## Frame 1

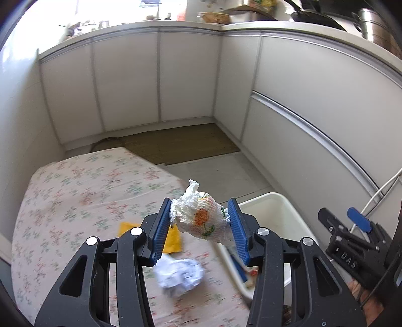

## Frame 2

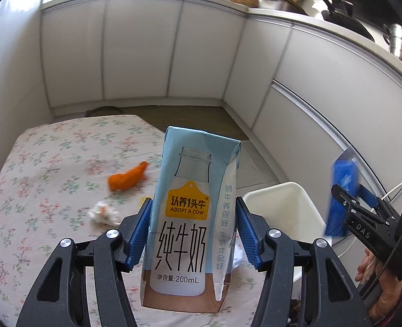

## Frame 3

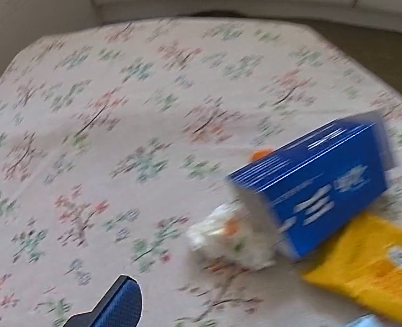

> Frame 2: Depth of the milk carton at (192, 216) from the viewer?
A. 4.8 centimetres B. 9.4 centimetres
B
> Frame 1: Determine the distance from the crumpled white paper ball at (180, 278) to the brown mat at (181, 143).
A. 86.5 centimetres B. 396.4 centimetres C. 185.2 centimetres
A
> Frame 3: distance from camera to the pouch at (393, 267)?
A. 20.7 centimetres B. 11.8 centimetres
A
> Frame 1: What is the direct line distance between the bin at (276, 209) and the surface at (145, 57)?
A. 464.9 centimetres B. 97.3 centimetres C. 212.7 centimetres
B
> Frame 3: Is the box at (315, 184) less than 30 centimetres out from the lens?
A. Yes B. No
A
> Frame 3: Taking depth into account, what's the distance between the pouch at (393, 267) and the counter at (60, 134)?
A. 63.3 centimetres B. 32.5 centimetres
B
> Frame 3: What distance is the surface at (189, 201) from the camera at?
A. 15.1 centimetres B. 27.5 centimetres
B
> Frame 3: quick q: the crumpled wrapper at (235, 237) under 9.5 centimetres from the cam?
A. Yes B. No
B
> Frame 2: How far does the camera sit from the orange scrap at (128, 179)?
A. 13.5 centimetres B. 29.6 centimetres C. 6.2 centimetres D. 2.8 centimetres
B
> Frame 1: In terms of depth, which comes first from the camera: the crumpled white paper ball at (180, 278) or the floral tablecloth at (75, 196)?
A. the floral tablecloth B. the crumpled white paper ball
B
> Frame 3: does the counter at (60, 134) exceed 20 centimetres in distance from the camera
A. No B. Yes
B
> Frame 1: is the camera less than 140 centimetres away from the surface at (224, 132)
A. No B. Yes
B
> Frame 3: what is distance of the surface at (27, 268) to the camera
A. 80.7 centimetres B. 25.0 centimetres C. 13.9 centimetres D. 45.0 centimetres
B
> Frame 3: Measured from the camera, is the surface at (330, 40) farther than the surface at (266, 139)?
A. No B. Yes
B
